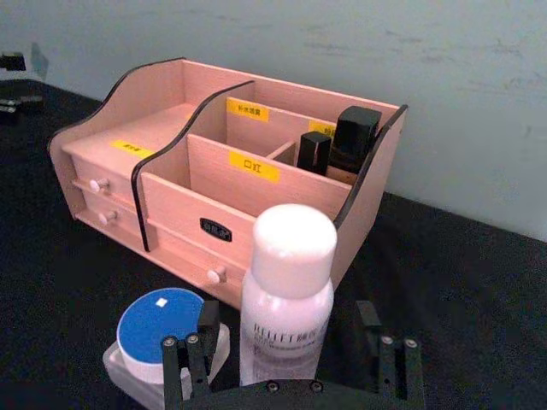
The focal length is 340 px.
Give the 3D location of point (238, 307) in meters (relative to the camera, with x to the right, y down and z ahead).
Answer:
(-0.027, 0.083, 0.274)

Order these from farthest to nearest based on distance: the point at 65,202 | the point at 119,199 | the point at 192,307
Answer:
the point at 65,202
the point at 119,199
the point at 192,307

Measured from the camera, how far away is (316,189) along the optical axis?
25.8 centimetres

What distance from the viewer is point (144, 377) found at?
0.186 m

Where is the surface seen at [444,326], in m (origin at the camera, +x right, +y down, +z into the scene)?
(0.142, 0.099, 0.273)

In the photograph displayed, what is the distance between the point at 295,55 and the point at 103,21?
0.368 meters

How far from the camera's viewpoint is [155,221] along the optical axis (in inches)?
11.58

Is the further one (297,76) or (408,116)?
(297,76)

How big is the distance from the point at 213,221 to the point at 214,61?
339 mm

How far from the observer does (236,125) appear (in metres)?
0.348

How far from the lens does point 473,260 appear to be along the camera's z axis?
0.341 metres

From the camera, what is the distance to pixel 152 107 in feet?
1.305

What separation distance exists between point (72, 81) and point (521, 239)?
822 mm

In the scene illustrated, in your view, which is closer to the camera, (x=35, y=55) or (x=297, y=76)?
(x=297, y=76)

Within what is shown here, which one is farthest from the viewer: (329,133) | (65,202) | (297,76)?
(297,76)

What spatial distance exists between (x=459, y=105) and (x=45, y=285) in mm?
446

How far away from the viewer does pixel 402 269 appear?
12.77 inches

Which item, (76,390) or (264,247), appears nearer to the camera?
(264,247)

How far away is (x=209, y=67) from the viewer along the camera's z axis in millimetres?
396

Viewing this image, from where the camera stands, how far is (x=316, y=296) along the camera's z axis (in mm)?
142

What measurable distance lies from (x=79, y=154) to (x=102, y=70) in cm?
41.0

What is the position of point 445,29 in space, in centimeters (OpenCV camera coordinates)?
(17.9, -18.0, 34.2)

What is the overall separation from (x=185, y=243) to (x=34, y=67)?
71.9 cm
